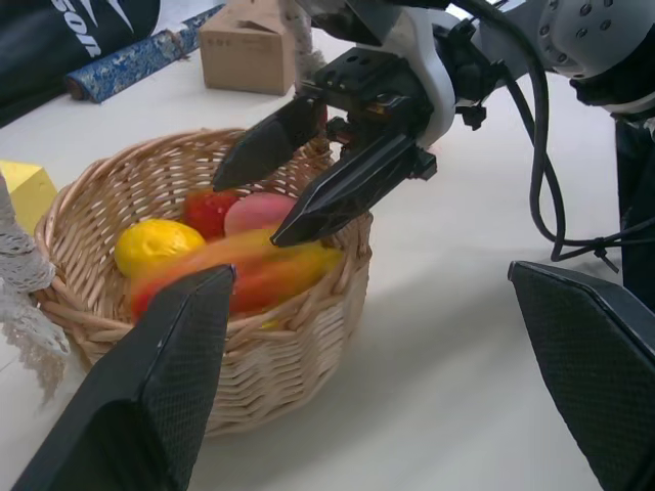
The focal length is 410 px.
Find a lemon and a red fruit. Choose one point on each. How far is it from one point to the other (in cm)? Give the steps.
Lemon: pixel (157, 247), depth: about 27.5 cm
Red fruit: pixel (211, 211), depth: about 31.5 cm
Difference in the image plane: about 3.8 cm
Depth difference = 31.5 - 27.5 = 4.0 cm
Total distance = sqrt(difference in the image plane^2 + depth difference^2) = sqrt(3.8^2 + 4.0^2) = 5.5 cm
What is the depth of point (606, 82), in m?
0.23
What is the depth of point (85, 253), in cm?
27.2
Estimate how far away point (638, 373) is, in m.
0.06
